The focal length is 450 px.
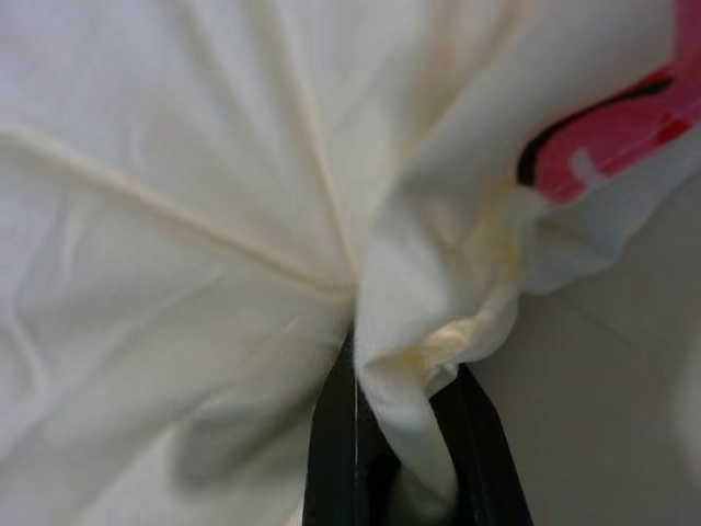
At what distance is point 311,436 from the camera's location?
0.07 meters

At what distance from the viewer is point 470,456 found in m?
0.06

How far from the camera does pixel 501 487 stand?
0.06 metres

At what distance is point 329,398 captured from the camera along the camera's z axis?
68 millimetres

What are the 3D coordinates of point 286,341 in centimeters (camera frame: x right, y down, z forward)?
(-1.3, 1.6, 8.9)

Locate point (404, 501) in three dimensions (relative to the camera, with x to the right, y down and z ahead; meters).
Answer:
(0.008, 0.035, 0.065)

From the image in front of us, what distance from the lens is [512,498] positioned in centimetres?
6.1

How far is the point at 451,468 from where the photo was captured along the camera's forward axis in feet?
0.21

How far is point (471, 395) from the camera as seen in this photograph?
0.07 meters

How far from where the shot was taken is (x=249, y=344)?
0.294 ft

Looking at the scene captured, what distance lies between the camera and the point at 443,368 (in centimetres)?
7.0
